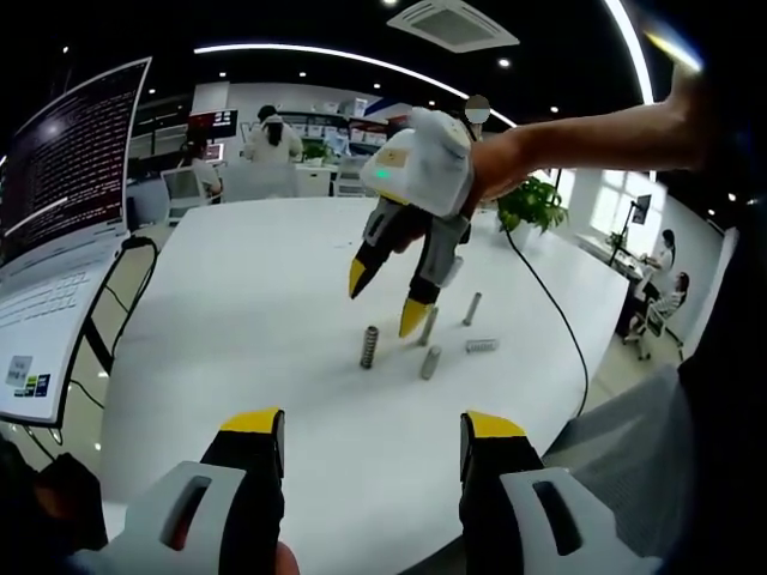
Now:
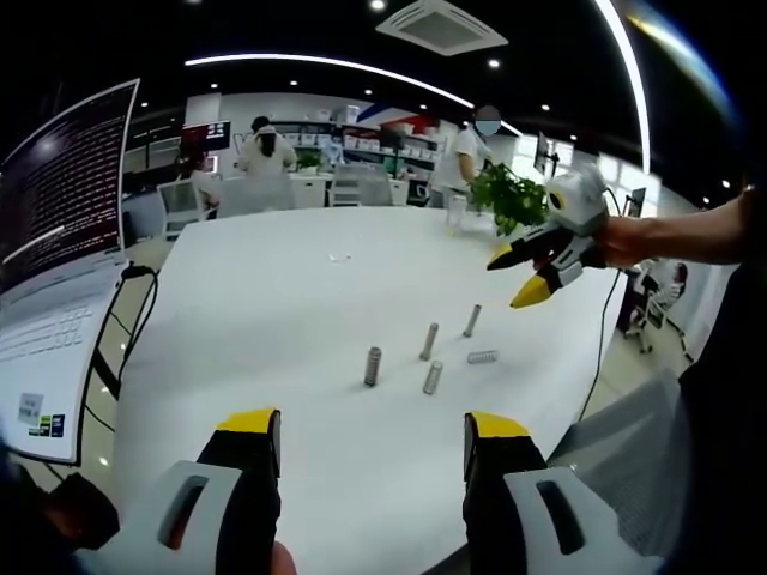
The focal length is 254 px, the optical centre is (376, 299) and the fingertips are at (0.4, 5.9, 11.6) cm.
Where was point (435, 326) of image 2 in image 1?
[435, 311]
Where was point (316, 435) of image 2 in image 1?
[310, 416]
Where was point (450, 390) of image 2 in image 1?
[447, 377]
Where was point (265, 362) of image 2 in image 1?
[262, 342]
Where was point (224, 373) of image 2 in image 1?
[220, 351]
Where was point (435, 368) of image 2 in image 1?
[433, 353]
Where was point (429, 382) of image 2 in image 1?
[426, 367]
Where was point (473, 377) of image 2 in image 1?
[471, 366]
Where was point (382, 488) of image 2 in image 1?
[375, 473]
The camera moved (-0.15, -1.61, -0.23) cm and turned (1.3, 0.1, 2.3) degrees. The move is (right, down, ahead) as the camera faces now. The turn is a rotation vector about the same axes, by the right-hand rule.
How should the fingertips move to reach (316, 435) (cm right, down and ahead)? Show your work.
Same point in image 1: (310, 416)
Lens distortion: too large to triangulate
Depth by eye ≈ 23.2 cm
Right of the camera ≈ -6.2 cm
Down from the camera ≈ 14.2 cm
From the fingertips = (right, down, depth) − fingertips = (-6.2, 14.2, 23.2) − (0.4, 5.9, 11.6) = (-6.6, 8.3, 11.6) cm
Is that point where the fingertips would close? no
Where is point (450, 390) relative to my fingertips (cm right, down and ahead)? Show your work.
Same point in image 1: (447, 377)
Lens distortion: too large to triangulate
Depth by eye ≈ 30.3 cm
Right of the camera ≈ 9.4 cm
Down from the camera ≈ 11.8 cm
From the fingertips = (right, down, depth) − fingertips = (9.4, 11.8, 30.3) − (0.4, 5.9, 11.6) = (9.0, 5.9, 18.7) cm
Is that point where the fingertips would close? no
